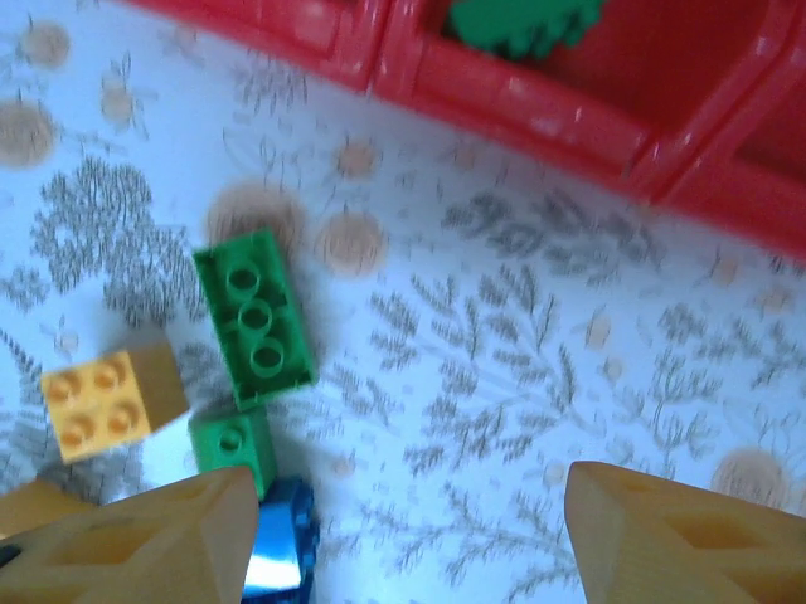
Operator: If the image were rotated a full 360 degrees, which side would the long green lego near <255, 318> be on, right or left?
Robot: left
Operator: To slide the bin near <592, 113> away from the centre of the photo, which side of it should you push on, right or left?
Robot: left
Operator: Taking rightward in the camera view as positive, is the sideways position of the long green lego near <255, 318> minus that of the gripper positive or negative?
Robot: negative
